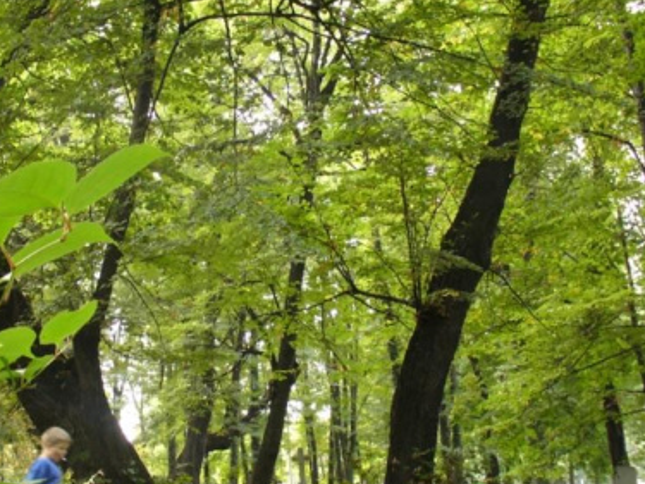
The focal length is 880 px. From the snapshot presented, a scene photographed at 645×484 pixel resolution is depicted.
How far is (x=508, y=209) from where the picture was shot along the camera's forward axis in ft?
53.1

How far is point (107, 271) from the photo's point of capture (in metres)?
8.81

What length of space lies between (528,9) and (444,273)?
331 centimetres

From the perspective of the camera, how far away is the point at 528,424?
16272mm

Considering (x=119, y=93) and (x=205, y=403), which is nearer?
(x=119, y=93)

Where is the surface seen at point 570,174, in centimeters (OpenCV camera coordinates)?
(449, -122, 1628)

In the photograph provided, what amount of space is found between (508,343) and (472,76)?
35.7 ft

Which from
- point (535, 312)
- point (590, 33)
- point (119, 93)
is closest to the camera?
point (119, 93)

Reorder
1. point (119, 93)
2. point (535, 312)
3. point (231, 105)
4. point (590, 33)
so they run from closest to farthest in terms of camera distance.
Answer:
point (119, 93)
point (231, 105)
point (590, 33)
point (535, 312)

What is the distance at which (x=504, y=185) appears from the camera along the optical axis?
11.7 meters

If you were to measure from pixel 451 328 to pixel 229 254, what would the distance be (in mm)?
3543

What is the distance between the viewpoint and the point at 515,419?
15.9 metres

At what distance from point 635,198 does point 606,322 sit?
10.1 ft

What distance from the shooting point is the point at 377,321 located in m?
16.0

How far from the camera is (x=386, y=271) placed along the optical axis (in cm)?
1186

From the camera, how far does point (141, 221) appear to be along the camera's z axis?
11.2 m

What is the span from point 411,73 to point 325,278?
4584 mm

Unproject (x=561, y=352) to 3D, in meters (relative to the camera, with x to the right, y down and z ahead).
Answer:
(4.20, 1.94, 15.72)

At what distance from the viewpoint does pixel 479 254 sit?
11472 mm

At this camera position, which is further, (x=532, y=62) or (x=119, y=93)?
(x=532, y=62)

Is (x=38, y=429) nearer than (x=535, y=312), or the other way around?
(x=38, y=429)

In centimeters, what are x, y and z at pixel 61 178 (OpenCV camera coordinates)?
(-15, -4, 51)

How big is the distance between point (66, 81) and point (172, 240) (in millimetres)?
2022
